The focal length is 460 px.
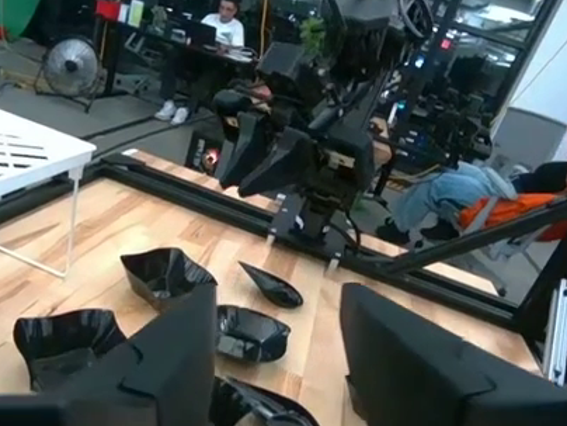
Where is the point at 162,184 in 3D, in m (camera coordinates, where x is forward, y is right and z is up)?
(0.788, -0.215, 0.049)

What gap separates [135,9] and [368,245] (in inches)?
159.46

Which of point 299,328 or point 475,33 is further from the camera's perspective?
point 475,33

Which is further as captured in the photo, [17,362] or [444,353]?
[17,362]

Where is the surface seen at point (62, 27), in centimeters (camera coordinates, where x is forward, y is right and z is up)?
(447.2, -225.2, 188.9)

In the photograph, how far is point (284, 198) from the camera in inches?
31.91

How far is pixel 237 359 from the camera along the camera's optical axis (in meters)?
0.461

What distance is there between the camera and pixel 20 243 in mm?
518

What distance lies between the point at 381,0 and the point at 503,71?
3.591 m

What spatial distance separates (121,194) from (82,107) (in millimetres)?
3787

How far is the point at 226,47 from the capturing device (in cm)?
389.6

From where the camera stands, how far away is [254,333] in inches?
18.27

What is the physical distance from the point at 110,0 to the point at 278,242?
426.7 cm

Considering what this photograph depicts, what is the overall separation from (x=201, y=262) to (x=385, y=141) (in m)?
1.684

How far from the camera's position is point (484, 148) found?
6.047 ft

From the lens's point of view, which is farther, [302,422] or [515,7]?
[515,7]

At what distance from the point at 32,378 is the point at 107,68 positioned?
182.81 inches

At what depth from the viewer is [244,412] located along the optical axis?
1.244 feet

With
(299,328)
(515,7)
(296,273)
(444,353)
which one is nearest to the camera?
(444,353)

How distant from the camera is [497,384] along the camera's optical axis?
0.063m

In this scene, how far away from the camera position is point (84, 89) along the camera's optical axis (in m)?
4.116

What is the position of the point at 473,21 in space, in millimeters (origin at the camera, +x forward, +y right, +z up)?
(3583, 1413, 1427)

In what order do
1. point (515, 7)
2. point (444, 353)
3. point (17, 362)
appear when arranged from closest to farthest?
1. point (444, 353)
2. point (17, 362)
3. point (515, 7)
